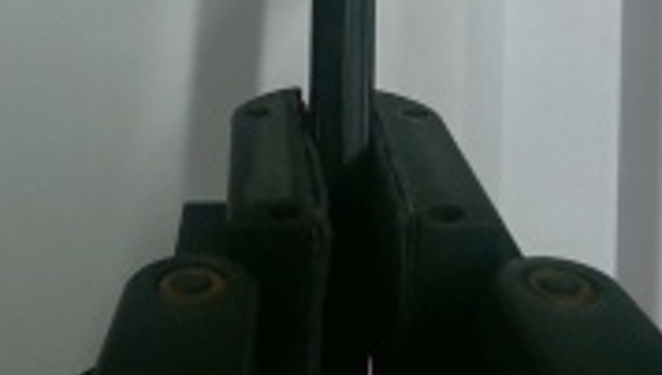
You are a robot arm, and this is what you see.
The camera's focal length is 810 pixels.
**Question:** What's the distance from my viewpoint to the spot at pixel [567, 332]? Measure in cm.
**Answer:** 7.0 cm.

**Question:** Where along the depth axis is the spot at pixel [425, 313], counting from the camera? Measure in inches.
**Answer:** 3.2 in.

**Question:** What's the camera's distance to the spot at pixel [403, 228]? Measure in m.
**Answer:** 0.080 m.

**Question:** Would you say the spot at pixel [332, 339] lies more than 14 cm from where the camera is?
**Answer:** No.

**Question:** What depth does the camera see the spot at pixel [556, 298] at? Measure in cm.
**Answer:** 7.4 cm.

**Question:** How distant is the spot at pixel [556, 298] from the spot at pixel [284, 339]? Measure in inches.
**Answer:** 1.0 in.

